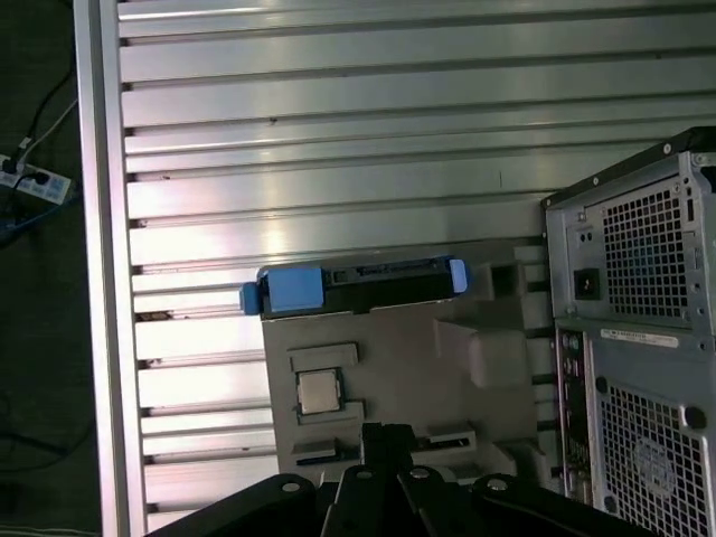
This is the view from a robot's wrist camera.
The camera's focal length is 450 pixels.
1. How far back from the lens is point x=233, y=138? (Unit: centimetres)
38.4 centimetres, roughly.
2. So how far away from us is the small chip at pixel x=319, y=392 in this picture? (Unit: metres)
It's 0.358 metres away.
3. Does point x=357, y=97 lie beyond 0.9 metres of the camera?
no
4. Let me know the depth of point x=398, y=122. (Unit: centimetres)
Somewhere near 38.7 centimetres.
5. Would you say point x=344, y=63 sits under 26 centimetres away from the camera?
no
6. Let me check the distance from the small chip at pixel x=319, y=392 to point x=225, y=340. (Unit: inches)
roughly 3.6 inches
